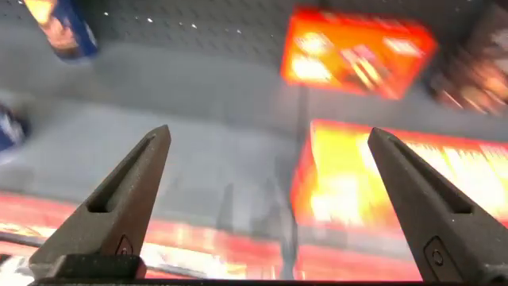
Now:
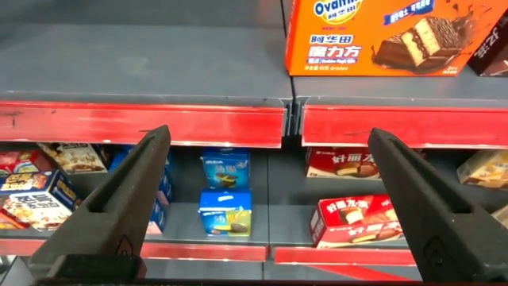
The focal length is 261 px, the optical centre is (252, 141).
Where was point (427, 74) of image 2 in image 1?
hidden
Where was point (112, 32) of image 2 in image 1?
[141, 128]
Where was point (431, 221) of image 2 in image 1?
on the gripper
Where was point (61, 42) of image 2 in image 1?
[96, 136]
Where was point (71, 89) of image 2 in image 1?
hidden
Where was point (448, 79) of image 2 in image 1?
hidden
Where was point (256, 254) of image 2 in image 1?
out of view
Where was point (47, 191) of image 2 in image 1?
hidden
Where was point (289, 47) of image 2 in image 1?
[296, 195]
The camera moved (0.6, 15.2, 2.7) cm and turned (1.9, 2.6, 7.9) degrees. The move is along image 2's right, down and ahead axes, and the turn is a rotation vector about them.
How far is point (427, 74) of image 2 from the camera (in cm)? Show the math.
Same point in image 1: hidden, so can't triangulate
Depth ≈ 26.4 cm
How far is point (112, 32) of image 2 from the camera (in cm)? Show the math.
Same point in image 1: (141, 128)
Lens distortion: small
Corrected for the turn = (141, 128) rotated by (-1.9, -2.6, -7.9) degrees = (127, 153)
Disparity in y = 153 - 32 = 121 px
Pixels from centre = 153 - 141 = 12 px
Depth = (focal length × move down - pixels from centre × move ahead) / disparity = (261 × 15.2 - 12 × 2.7) / 121 = (3967.2 - 32.4) / 121 = 3934.8 / 121 = 32.5 cm
